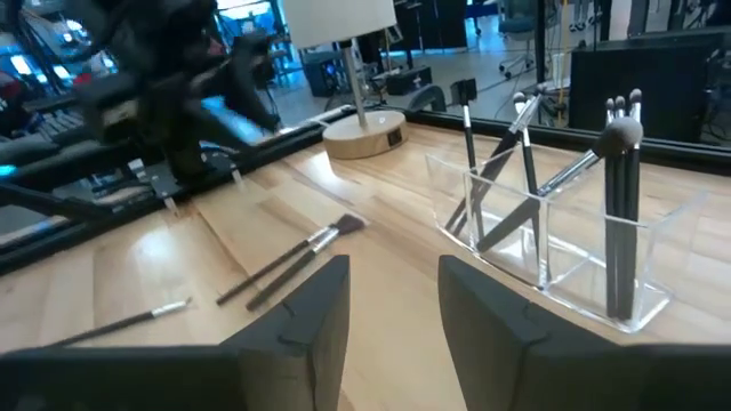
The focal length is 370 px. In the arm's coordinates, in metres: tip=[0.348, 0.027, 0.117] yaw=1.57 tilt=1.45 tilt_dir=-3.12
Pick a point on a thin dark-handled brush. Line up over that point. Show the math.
Thin dark-handled brush: pixel (348, 224)
Where the gripper would land: below the image
Gap right in the image ≈ -0.054 m
Gap up in the image ≈ 0.257 m
Image right, in the arm's axes = (cos(yaw), sin(yaw)) = (cos(1.57), sin(1.57)) = (0.001, 1.000)
Image up, in the arm's axes = (-sin(yaw), cos(yaw)) = (-1.000, 0.001)
Move = gap right * image right + gap up * image up = -0.054 * (0.001, 1.000) + 0.257 * (-1.000, 0.001) = (-0.257, -0.054) m
Target = tip + move = (0.348, 0.027) + (-0.257, -0.054) = (0.091, -0.027) m
Length of the move = sqrt((-0.257)^2 + (-0.054)^2) = 0.263 m
Lined up to begin with (within 0.02 m)? 0.263 >= 0.02, so no
